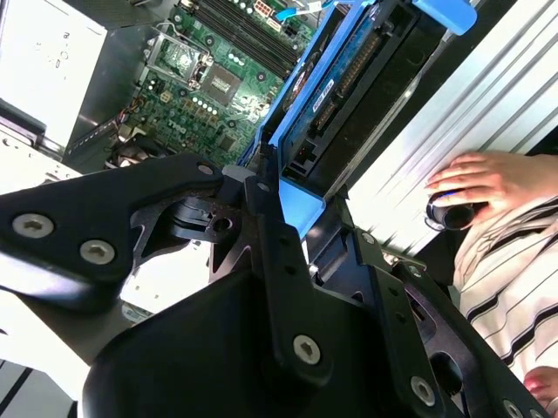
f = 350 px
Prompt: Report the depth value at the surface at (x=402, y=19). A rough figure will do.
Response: It's roughly 5 in from the lens.

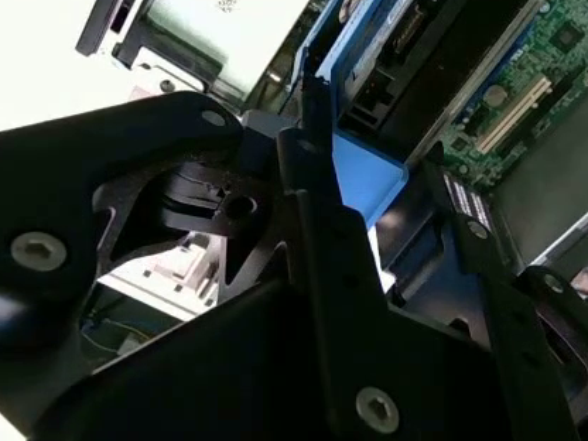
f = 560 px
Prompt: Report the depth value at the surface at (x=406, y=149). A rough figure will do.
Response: It's roughly 6 in from the lens.

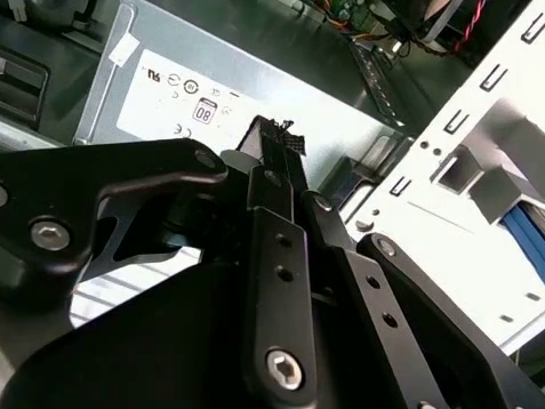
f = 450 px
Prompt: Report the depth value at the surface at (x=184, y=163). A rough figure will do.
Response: It's roughly 4 in from the lens.

